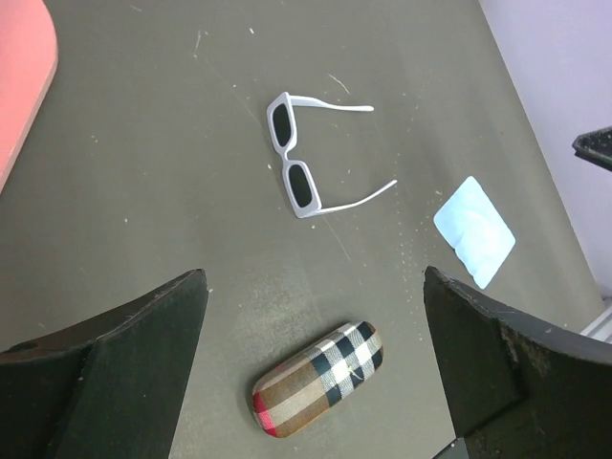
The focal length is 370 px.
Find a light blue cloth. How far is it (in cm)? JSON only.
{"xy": [469, 220], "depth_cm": 59.0}
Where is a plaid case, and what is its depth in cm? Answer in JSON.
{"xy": [309, 382], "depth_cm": 36.8}
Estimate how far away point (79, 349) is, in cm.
7.2
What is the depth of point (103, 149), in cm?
36.5
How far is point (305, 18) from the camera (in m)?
0.530
